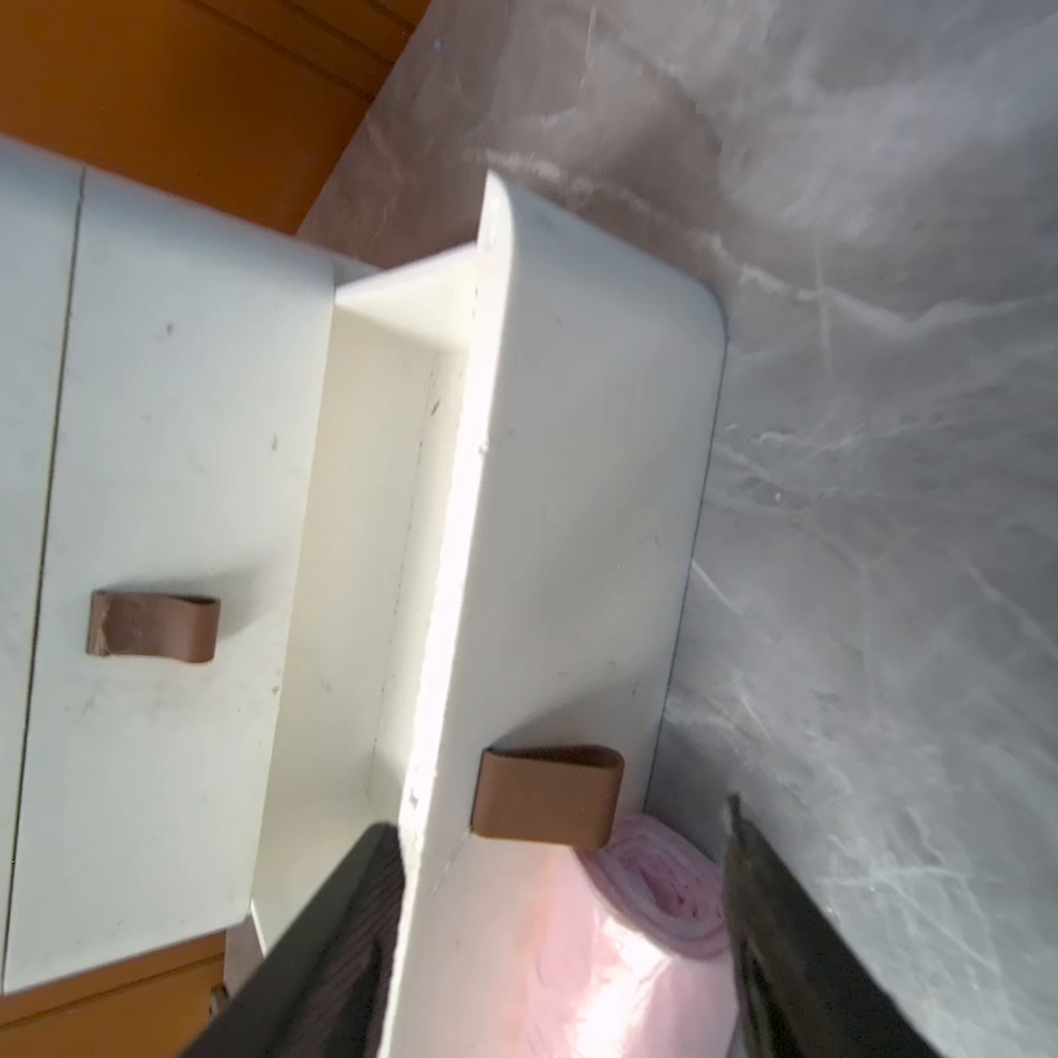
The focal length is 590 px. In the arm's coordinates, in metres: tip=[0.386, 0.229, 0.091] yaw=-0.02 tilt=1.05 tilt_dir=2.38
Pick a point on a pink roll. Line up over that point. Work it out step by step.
Pink roll: at (643, 918)
Spot straight below the gripper: (816, 780)
Error right in the image ~ -0.024 m
Error up in the image ~ -0.028 m
Image right, in the arm's axes = (cos(yaw), sin(yaw)) = (cos(-0.02), sin(-0.02)) = (1.000, -0.020)
Image up, in the arm's axes = (-sin(yaw), cos(yaw)) = (0.020, 1.000)
Move = error right * image right + error up * image up = -0.024 * (1.000, -0.020) + (-0.028) * (0.020, 1.000) = (-0.025, -0.028) m
New position = tip + move = (0.386, 0.229) + (-0.025, -0.028) = (0.361, 0.201) m
Length of the move = sqrt((-0.025)**2 + (-0.028)**2) = 0.038 m
Already lined up (within 0.02 m)? 0.038 >= 0.02, so no
